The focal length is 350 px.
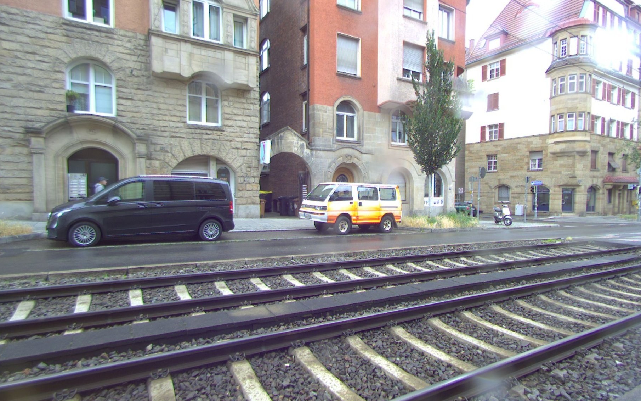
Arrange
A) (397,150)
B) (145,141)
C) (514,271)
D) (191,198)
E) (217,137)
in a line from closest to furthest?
(514,271)
(191,198)
(145,141)
(217,137)
(397,150)

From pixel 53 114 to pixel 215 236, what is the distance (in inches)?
295

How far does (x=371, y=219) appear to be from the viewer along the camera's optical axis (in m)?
14.1

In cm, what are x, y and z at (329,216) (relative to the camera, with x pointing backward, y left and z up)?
(-1298, -34, -56)

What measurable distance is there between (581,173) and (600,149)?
173 inches

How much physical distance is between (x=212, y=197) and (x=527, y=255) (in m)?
9.48

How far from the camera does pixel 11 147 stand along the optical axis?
39.0 feet

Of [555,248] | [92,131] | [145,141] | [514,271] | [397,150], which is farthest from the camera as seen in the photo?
[397,150]

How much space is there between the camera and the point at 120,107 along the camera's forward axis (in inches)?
529

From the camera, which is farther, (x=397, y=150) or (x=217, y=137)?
(x=397, y=150)

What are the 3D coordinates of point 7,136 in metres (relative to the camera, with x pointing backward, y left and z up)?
(-11.80, 10.52, 2.06)

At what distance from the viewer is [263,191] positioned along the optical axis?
22641 millimetres

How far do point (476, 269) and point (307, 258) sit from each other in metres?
3.72

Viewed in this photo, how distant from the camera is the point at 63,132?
41.3 ft

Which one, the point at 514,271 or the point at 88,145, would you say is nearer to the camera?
the point at 514,271

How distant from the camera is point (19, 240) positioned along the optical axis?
9362mm

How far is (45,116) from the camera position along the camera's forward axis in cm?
1233

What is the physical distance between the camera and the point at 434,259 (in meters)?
8.71

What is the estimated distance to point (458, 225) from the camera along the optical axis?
54.5 feet

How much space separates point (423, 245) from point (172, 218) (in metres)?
7.25

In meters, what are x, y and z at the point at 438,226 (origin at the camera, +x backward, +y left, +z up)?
(-15.87, -5.36, -1.12)

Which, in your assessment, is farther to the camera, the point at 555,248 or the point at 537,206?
the point at 537,206

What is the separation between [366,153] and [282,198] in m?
5.33
